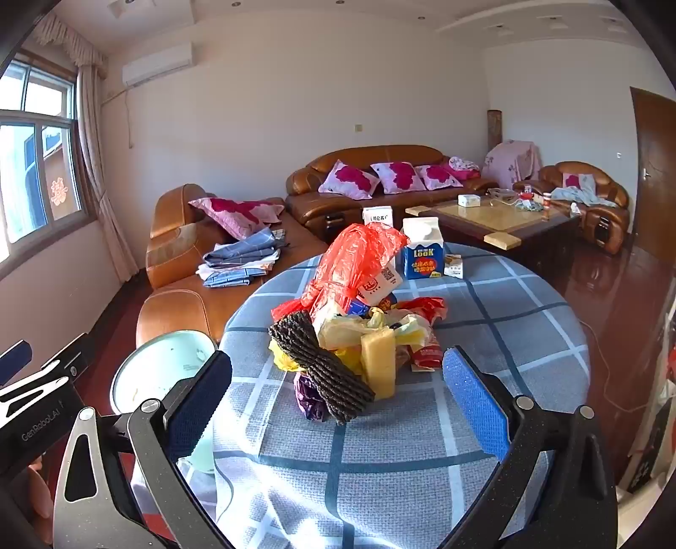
pixel of the red plastic bag	column 358, row 254
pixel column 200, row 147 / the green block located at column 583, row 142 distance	Can't see any green block
more remote of pixel column 392, row 363 and the blue checked cloth located at column 486, row 304	The blue checked cloth located at column 486, row 304
the yellow sponge-like block z distance from camera	0.236 m
distance from pixel column 498, row 161 to the blue-and-white milk carton located at column 422, row 254	3.622 m
